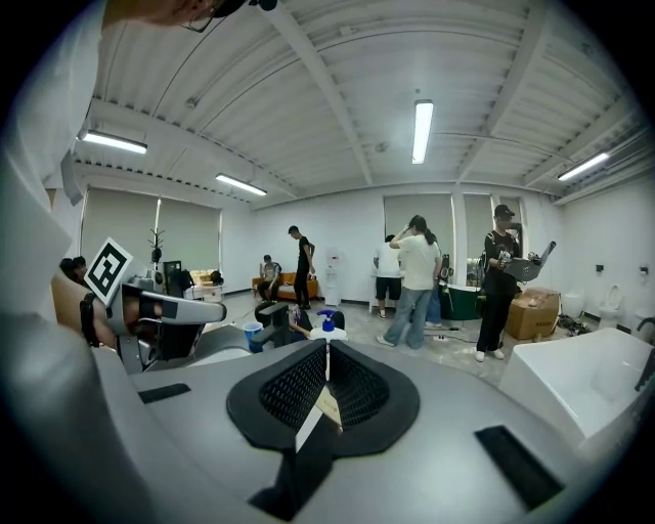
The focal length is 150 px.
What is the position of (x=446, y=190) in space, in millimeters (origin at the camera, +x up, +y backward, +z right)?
(1589, -2679, 2567)

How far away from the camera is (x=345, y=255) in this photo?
3.546 m

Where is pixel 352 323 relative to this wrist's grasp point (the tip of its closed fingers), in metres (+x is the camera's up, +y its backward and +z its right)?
(-0.939, -2.318, 0.400)

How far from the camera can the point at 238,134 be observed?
64.28 inches

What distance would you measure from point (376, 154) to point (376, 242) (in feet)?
5.815

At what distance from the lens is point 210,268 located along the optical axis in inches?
140.84

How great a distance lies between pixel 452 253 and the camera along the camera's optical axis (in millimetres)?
2748

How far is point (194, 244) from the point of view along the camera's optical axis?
10.333ft

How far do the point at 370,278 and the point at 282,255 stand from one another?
8.119 ft

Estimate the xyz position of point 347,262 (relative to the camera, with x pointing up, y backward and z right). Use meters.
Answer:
(0.029, -3.535, 0.434)

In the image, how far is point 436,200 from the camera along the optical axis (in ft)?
9.247

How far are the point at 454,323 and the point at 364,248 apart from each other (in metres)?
2.295

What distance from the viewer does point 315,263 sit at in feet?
12.505

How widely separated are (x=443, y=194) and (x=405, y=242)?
2.449m

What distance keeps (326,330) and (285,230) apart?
4.057 metres

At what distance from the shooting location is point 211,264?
360.6 cm

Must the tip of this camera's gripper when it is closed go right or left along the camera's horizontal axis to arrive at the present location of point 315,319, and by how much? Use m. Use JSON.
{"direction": "left", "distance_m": 0.226}

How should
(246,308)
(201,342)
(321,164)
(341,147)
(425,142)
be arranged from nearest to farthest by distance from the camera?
1. (201,342)
2. (425,142)
3. (341,147)
4. (321,164)
5. (246,308)

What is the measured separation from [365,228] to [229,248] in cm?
377.0

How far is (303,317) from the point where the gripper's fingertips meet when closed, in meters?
1.573

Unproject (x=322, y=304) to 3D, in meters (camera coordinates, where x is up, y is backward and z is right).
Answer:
(-0.937, -3.467, -0.133)

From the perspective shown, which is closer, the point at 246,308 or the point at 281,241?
the point at 246,308

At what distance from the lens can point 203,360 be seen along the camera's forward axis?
385mm

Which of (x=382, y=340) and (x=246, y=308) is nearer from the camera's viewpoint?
(x=382, y=340)

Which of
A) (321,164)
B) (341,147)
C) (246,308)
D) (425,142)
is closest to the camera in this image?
(425,142)

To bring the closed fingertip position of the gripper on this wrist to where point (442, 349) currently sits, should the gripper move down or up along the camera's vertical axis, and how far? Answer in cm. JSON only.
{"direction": "down", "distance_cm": 97.1}

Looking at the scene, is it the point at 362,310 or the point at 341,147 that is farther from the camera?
the point at 362,310
